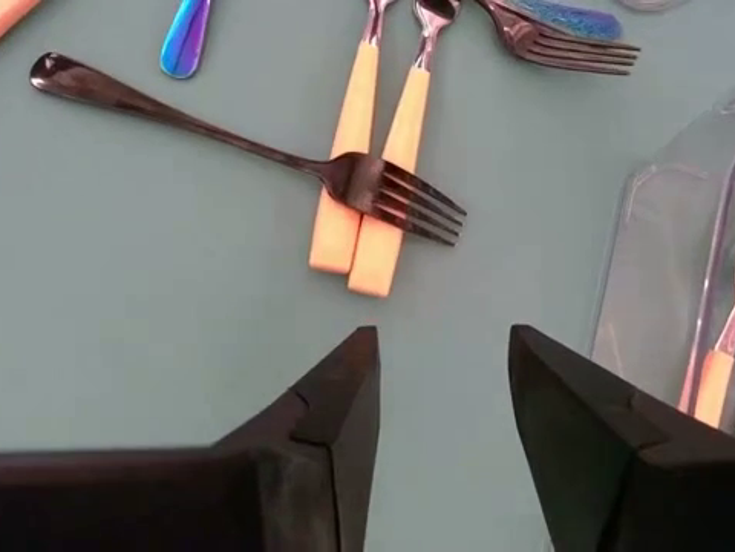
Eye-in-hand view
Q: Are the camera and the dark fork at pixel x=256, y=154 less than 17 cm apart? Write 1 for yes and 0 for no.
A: 0
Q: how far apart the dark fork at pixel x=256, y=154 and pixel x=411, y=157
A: About 7.0 cm.
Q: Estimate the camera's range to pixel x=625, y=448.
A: About 5.9 cm.
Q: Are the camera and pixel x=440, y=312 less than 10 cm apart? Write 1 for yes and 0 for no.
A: 0
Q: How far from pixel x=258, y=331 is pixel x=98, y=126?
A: About 11.7 cm.
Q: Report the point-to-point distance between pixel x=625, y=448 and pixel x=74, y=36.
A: About 27.4 cm.
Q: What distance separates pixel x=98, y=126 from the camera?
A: About 22.7 cm.
